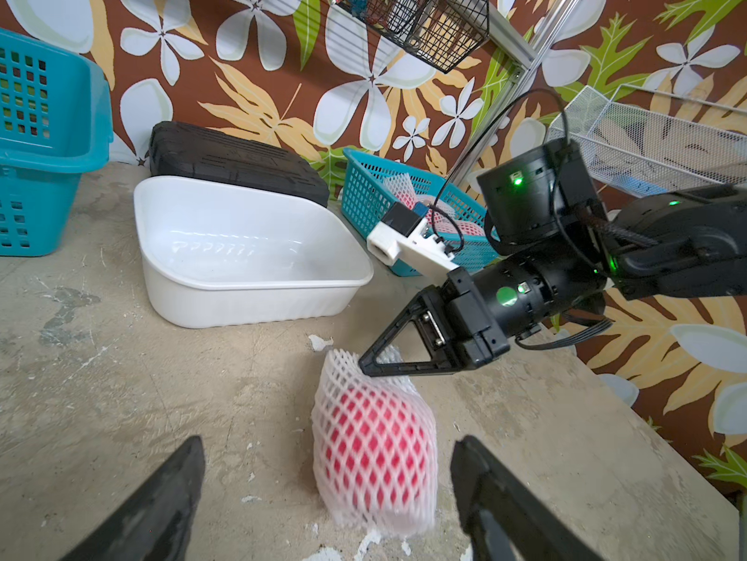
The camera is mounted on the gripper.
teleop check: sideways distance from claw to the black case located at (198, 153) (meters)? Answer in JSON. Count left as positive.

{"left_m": 0.166}

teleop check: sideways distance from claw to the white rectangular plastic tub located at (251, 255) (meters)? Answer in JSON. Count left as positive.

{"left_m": 0.101}

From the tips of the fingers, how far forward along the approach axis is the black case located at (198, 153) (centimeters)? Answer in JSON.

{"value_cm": 35.5}

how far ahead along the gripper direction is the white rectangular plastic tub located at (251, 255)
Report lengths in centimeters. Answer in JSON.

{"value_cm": 30.4}

